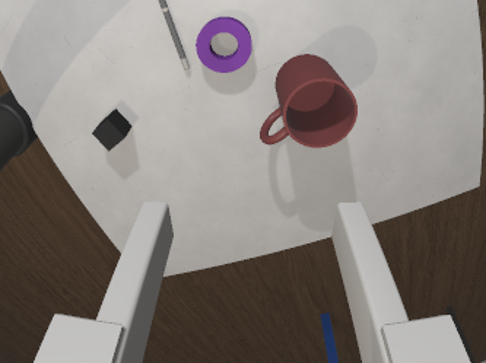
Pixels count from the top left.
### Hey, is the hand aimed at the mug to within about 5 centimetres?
No.

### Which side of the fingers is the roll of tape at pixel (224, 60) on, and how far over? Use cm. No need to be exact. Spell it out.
Three centimetres to the left.

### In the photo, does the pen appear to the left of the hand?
Yes.

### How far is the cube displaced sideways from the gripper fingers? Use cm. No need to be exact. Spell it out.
Seventeen centimetres to the left.

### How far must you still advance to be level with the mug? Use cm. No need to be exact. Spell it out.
Thirty centimetres.

